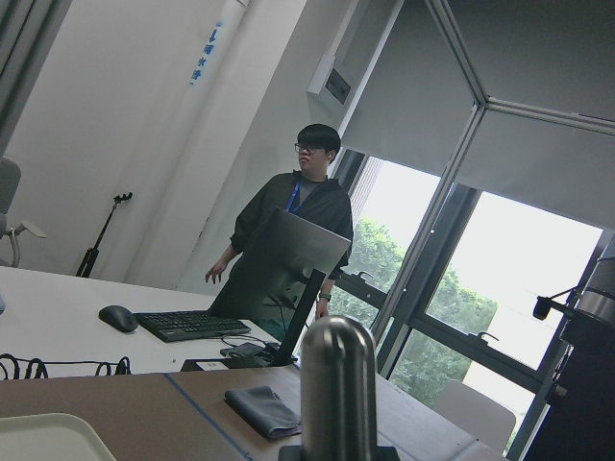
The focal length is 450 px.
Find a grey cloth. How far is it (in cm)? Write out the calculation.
Location: (259, 405)
Opposite edges: (242, 389), (288, 435)
Apparent size = √((288 − 242)² + (435 − 389)²) = 65 px
Physical size ≈ 12.1 cm
Depth = focal length × physical size / apparent size = 450 × 12.1 / 65 = 83.8 cm
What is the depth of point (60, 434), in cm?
52.5
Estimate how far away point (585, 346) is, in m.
0.805
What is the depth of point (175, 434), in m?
0.628
